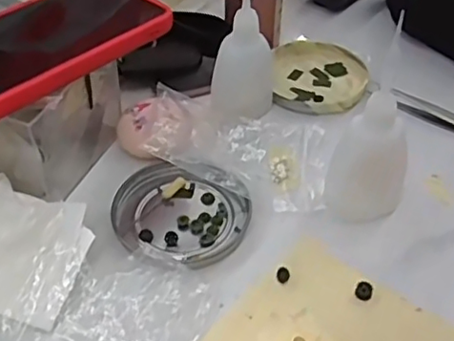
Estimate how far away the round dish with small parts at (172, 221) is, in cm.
35.7
